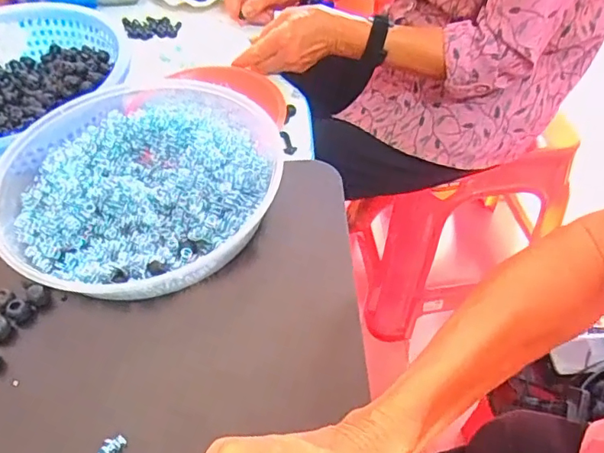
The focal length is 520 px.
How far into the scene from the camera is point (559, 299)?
1.065ft

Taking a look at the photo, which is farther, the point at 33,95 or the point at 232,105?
the point at 33,95

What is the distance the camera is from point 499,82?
2.218 ft

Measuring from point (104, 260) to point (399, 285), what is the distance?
766mm

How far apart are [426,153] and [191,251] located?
0.477m

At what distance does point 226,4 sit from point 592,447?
722 mm

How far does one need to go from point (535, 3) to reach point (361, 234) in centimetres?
68.1

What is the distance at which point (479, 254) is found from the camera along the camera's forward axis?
4.856 ft

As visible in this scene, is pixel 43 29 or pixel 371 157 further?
pixel 371 157

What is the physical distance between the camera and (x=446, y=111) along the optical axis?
0.741 m

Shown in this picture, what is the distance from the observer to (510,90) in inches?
28.84

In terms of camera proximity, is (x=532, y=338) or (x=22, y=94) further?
(x=22, y=94)

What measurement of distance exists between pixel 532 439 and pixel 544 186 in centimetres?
57.9

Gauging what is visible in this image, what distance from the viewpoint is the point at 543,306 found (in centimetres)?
32.3

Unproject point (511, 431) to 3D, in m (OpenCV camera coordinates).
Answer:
(0.186, 0.182, 0.460)

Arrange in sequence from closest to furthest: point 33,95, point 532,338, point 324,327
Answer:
1. point 532,338
2. point 324,327
3. point 33,95

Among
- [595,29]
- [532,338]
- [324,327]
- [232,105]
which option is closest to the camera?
[532,338]

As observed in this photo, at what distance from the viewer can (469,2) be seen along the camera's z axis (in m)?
0.684

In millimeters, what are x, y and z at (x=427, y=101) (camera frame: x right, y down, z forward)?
(183, -181, 755)

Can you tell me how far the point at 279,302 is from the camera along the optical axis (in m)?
0.379

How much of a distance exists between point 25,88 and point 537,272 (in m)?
0.626

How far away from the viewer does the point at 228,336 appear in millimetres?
365

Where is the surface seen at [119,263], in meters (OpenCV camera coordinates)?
(-0.135, 0.028, 0.378)
